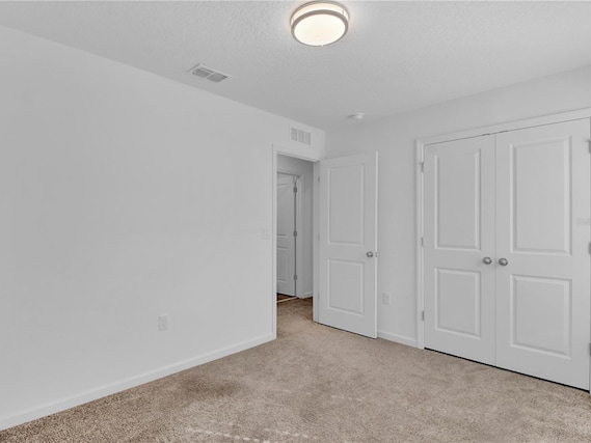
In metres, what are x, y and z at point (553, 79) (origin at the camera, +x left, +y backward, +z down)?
(-2.06, -2.79, -1.14)

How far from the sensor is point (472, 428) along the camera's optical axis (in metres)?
2.09

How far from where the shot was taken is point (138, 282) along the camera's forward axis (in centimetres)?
257

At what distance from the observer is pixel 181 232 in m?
2.85

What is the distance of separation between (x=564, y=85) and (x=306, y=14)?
2.24 m

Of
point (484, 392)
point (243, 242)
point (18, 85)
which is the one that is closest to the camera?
point (18, 85)

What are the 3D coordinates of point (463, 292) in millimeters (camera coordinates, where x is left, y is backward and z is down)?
(-1571, -3226, 662)

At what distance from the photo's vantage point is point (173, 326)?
279 centimetres

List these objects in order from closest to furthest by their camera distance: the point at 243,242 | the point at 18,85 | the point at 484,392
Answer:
the point at 18,85
the point at 484,392
the point at 243,242

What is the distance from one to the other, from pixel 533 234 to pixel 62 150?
3618 mm

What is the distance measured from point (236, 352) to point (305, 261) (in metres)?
2.68

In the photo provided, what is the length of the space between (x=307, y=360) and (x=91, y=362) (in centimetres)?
174

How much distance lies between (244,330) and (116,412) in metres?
1.38

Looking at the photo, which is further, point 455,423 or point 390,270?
point 390,270

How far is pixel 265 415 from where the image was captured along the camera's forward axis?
2171mm

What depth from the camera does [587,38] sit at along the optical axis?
2.26 m

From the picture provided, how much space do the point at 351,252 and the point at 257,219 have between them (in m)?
1.21

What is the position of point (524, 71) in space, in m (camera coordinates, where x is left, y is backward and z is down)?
(-1.78, -2.72, -1.18)

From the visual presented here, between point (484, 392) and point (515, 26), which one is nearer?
point (515, 26)

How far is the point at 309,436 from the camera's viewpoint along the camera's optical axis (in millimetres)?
1969

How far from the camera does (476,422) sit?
2.16 metres

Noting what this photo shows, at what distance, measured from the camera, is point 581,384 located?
2.64m

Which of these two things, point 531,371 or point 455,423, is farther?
point 531,371
